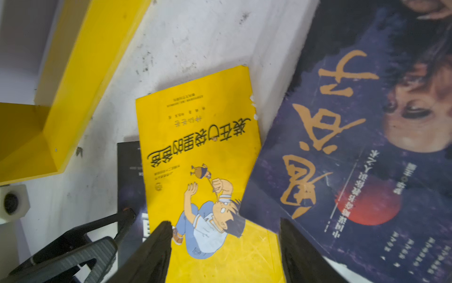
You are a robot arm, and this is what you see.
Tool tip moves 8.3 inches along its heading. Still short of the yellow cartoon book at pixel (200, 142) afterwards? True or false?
false
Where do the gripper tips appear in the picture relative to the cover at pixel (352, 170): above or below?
below
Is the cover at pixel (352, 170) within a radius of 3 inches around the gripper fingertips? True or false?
false
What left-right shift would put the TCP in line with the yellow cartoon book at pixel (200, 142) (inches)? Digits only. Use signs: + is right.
-1
